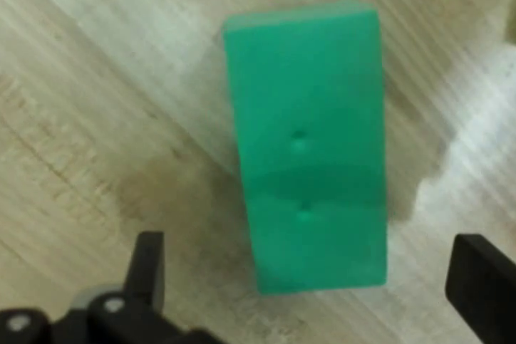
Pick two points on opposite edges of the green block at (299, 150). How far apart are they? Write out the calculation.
Real span ≈ 3.7 cm
Opposite edges: (240, 158), (383, 140)
Span in the image = √((383 − 240)² + (158 − 140)²) = 144 px
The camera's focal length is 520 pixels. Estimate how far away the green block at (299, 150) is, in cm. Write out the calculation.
Distance from the camera = focal length × real span ÷ span in the image = 520 × 3.7 ÷ 144 = 13.4 cm
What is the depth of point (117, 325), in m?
0.106
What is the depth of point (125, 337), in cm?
10.2
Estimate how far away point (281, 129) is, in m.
0.135
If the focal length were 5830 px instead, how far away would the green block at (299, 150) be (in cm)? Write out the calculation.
Distance from the camera = focal length × real span ÷ span in the image = 5830 × 3.7 ÷ 144 = 149.8 cm
